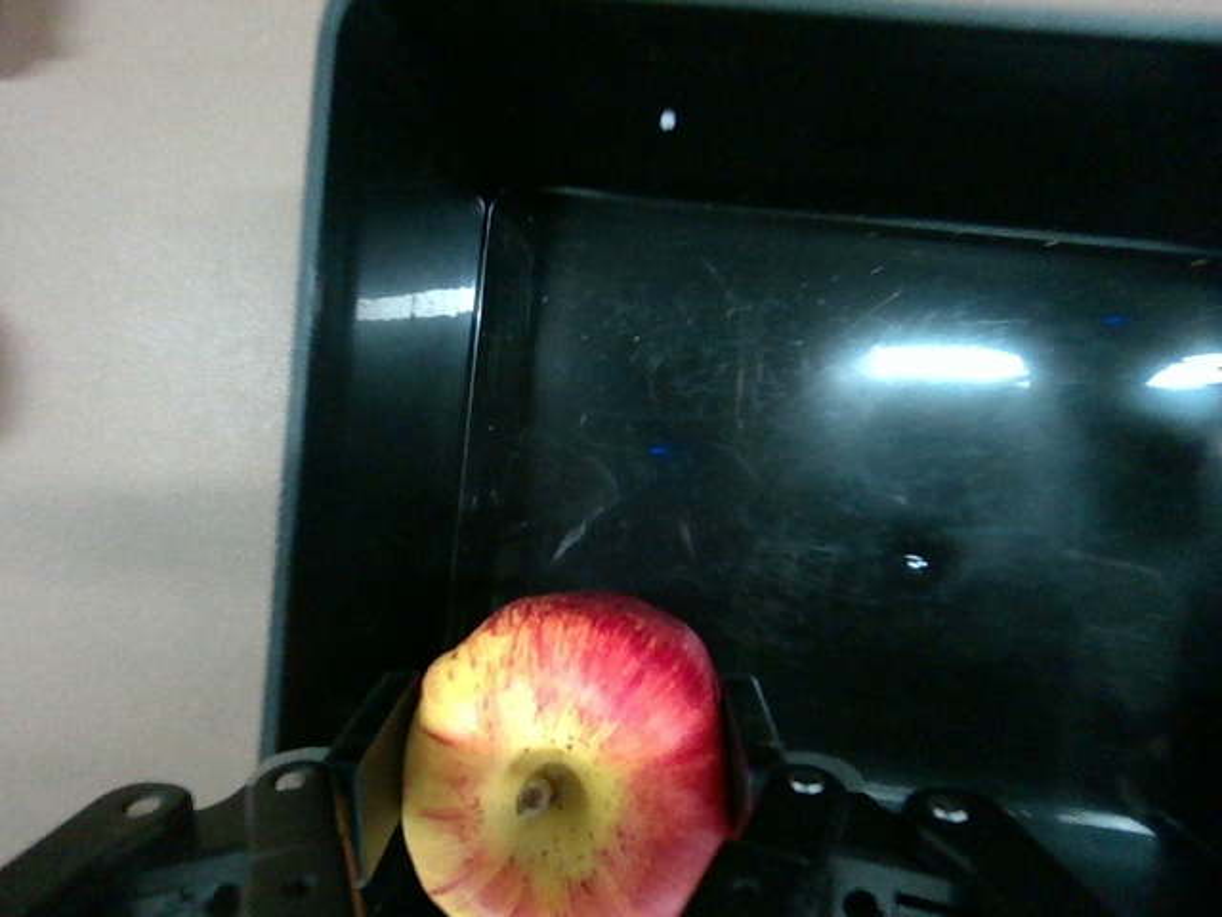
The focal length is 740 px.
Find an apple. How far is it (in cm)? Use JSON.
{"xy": [564, 755], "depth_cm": 13.2}
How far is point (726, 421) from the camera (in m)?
0.24
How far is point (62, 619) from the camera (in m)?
0.26
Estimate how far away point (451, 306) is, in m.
0.22
